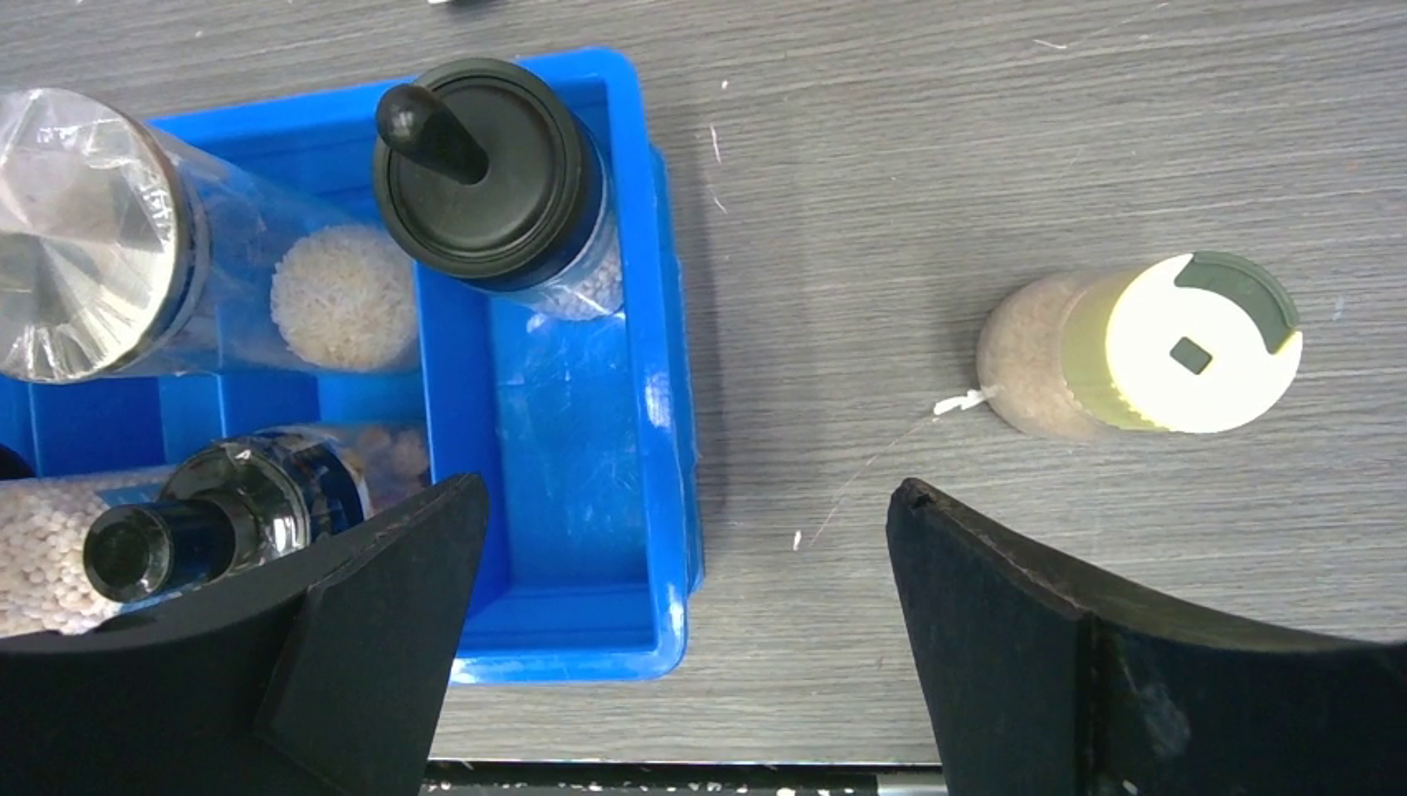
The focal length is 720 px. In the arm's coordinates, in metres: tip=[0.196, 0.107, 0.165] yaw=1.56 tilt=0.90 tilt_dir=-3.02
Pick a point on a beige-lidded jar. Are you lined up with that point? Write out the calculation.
Beige-lidded jar: pixel (1140, 349)
Going straight down, the gripper lands at: (744, 453)
Gap right in the image ≈ 0.112 m
Gap up in the image ≈ 0.033 m
Image right, in the arm's axes = (cos(yaw), sin(yaw)) = (cos(1.56), sin(1.56)) = (0.011, 1.000)
Image up, in the arm's axes = (-sin(yaw), cos(yaw)) = (-1.000, 0.011)
Move = gap right × image right + gap up × image up = 0.112 × (0.011, 1.000) + 0.033 × (-1.000, 0.011) = (-0.032, 0.112) m
Goal = tip + move = (0.196, 0.107) + (-0.032, 0.112) = (0.164, 0.219) m
Length of the move = √((-0.032)² + 0.112²) = 0.116 m
Lined up (within 0.02 m)? 0.116 ≥ 0.02, so no
